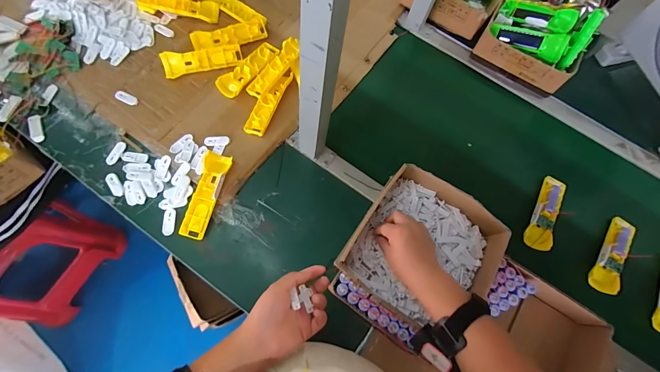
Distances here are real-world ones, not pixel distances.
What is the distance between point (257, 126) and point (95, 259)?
3.081 feet

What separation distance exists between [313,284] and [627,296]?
34.82 inches

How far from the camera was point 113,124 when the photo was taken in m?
0.64

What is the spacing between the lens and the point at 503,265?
1.754 feet

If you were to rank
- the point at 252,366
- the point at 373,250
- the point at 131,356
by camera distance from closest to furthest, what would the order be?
the point at 252,366, the point at 373,250, the point at 131,356

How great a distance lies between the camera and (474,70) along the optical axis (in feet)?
2.58

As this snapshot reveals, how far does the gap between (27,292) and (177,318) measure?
0.46 meters

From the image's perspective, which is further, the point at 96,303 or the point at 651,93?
the point at 96,303

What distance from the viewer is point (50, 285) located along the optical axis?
1.04m

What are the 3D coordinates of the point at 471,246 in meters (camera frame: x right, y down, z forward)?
(0.224, 0.096, 0.506)

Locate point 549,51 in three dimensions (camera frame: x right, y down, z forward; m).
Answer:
(0.466, -0.285, 0.676)

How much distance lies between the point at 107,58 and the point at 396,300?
760 millimetres

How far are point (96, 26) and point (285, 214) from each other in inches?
23.16

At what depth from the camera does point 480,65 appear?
776 mm

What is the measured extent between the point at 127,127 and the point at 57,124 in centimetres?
14.5

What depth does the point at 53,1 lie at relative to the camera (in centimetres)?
68.2

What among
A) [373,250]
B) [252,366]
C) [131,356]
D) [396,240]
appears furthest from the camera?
[131,356]

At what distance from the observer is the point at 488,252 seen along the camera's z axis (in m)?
0.50

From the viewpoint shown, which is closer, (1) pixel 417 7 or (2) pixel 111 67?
(2) pixel 111 67

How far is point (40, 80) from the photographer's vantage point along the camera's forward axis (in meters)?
0.66

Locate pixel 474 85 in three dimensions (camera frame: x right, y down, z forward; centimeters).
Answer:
(36.5, -25.4, 80.5)

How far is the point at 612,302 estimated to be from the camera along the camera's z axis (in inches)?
33.52

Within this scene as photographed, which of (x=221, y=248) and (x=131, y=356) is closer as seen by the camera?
(x=221, y=248)
